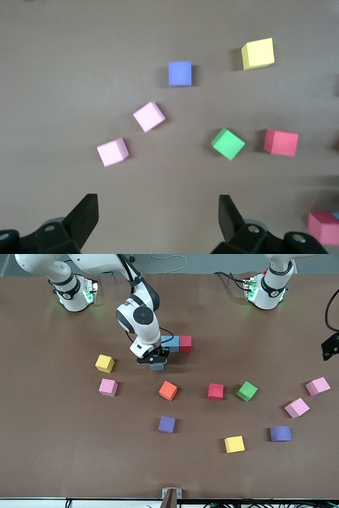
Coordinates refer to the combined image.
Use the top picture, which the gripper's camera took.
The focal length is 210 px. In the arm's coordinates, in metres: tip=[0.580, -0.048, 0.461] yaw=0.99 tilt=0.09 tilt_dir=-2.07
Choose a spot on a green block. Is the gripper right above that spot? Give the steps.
Green block: pixel (228, 143)
Going straight down, the gripper lands at: (181, 134)
Offset right in the picture ≈ 0.127 m
Offset up in the picture ≈ -0.019 m
Picture right, in the arm's axes = (cos(yaw), sin(yaw)) = (cos(0.99), sin(0.99)) = (0.549, 0.836)
Picture up, in the arm's axes = (-sin(yaw), cos(yaw)) = (-0.836, 0.549)
Move = offset right × picture right + offset up × picture up = 0.127 × (0.549, 0.836) + (-0.019) × (-0.836, 0.549) = (0.086, 0.096) m
Target = tip + move = (0.580, -0.048) + (0.086, 0.096) = (0.666, 0.048) m
Distance to move = √(0.086² + 0.096²) = 0.129 m
Lined up (within 0.02 m)? 0.129 ≥ 0.02, so no
